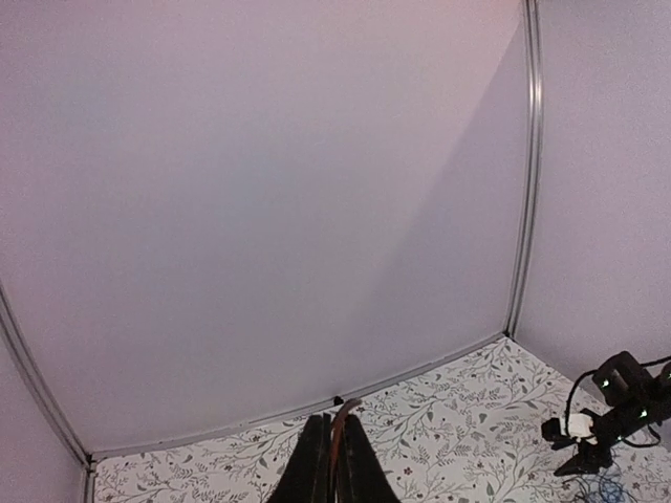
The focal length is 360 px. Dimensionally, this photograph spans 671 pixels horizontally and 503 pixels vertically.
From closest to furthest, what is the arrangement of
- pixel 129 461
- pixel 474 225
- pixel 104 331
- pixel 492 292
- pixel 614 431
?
pixel 614 431, pixel 104 331, pixel 129 461, pixel 474 225, pixel 492 292

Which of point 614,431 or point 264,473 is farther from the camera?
point 264,473

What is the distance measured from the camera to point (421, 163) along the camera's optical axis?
69.0 centimetres

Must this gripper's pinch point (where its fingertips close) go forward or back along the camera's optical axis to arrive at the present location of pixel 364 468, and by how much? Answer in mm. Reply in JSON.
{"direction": "back", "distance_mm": 29}

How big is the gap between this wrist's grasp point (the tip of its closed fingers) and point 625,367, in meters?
0.528

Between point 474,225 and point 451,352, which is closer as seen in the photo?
point 474,225

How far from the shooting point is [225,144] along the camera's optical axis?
21.18 inches

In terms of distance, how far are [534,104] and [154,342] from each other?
39.41 inches

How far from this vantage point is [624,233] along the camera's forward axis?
0.605 metres

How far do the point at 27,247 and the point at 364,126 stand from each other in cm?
63.0

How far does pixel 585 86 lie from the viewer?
615mm

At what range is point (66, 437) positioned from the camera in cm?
53.8

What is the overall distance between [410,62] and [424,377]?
0.711 meters

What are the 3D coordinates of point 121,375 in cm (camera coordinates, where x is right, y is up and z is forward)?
(-40.8, -24.9, 57.8)

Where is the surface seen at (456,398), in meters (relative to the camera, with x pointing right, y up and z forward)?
(0.286, -0.350, 0.740)

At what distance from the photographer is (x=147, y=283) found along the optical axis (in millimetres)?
553

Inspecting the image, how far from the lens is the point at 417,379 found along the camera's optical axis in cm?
81.8

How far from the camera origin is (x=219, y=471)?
58.3cm

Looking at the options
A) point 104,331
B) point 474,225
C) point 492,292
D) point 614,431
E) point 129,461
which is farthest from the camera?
point 492,292

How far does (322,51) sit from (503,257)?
2.238ft

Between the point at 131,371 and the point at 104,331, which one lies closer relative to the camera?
the point at 104,331

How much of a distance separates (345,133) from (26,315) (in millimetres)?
672

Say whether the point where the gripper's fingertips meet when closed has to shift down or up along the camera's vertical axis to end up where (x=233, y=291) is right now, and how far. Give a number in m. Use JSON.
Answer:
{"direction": "down", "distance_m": 0.029}

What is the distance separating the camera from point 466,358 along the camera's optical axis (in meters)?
0.869

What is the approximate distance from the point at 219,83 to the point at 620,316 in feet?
3.127

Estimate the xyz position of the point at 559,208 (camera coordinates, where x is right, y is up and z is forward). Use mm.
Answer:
(568, 97, 769)

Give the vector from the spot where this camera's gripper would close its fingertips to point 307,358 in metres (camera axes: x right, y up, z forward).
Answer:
(-0.052, -0.185, 0.636)
